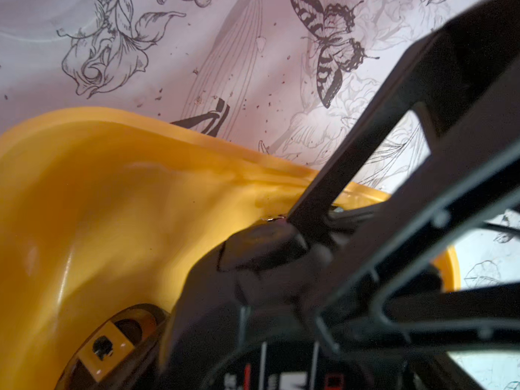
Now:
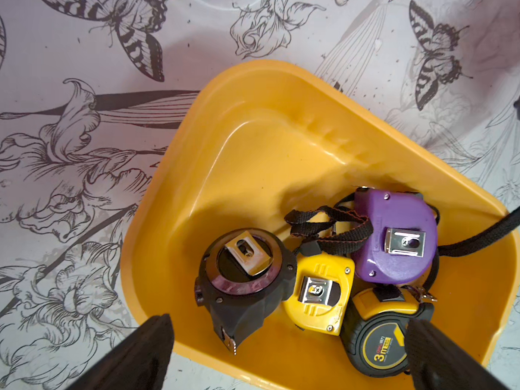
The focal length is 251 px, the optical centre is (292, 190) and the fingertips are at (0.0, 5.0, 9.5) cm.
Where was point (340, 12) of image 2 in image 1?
[205, 14]
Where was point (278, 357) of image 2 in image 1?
out of view
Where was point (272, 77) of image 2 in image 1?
[85, 127]
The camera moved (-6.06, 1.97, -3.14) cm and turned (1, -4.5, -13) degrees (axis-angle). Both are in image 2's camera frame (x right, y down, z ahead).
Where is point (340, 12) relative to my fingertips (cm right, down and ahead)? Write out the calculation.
Same point in image 1: (205, 14)
Lens distortion: small
Without the rotation = (205, 14) rotated by (-1, 4.5, 13) degrees = (267, 11)
Parallax in x = 267 - 340 = -73 px
Pixels from centre = 267 - 292 = -25 px
Depth = (focal length × move right - pixels from centre × move ahead) / parallax = (251 × (-6.06) - (-25) × (-3.14)) / (-73) = (-1521.06 - 78.5) / (-73) = -1599.56 / (-73) = 21.9 cm
Right of the camera ≈ 4.2 cm
Down from the camera ≈ -14.6 cm
From the fingertips = (right, down, depth) - fingertips = (4.2, -14.6, 21.9) - (0.0, 5.0, 9.5) = (4.2, -19.6, 12.4) cm
Between the fingers? no
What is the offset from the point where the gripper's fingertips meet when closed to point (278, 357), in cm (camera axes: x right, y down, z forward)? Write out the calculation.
Same point in image 1: out of view, so can't triangulate
Depth by eye ≈ 17.0 cm
Right of the camera ≈ -1.0 cm
Down from the camera ≈ 10.6 cm
From the fingertips = (right, down, depth) - fingertips = (-1.0, 10.6, 17.0) - (0.0, 5.0, 9.5) = (-1.0, 5.6, 7.5) cm
Between the fingers? no
